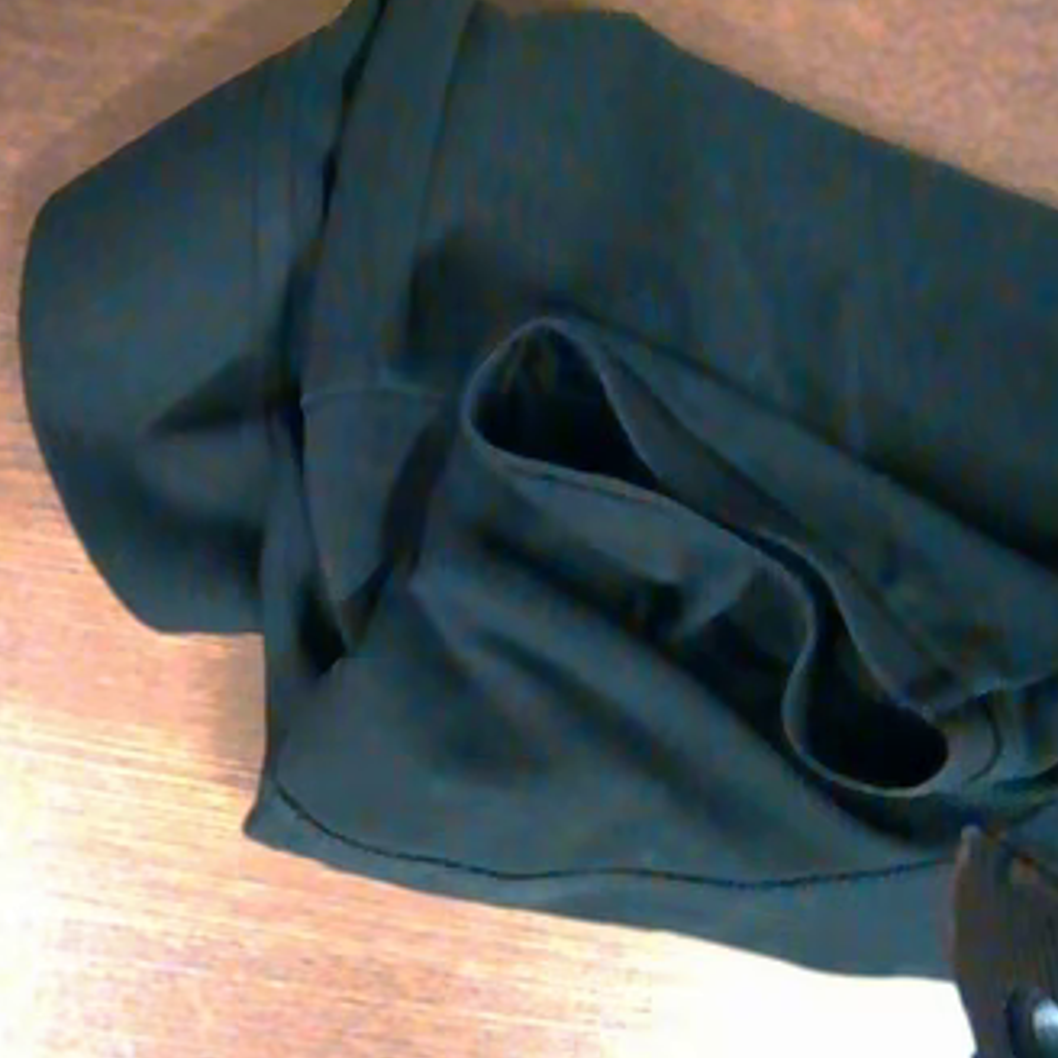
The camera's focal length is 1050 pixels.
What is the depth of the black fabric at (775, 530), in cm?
25.1
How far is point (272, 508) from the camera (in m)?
0.247
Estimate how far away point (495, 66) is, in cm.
24.0
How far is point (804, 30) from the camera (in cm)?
25.9
